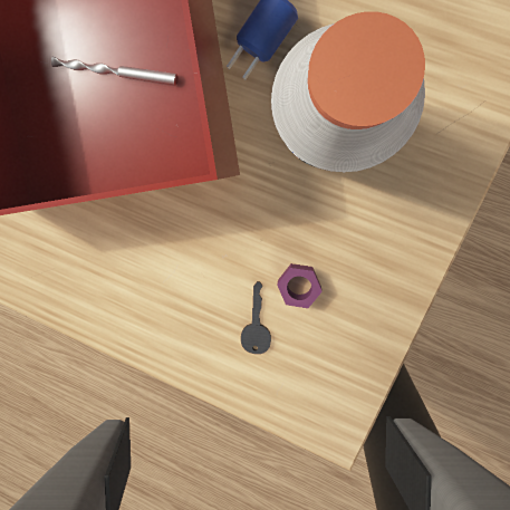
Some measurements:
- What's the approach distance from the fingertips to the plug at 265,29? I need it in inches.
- 6.6 inches
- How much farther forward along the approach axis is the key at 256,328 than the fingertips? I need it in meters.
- 0.192 meters
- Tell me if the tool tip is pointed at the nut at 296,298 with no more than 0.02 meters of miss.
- no
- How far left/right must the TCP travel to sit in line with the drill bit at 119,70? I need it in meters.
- left 0.078 meters
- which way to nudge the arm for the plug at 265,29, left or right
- right
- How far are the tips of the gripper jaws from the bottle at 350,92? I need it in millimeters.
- 99 millimeters
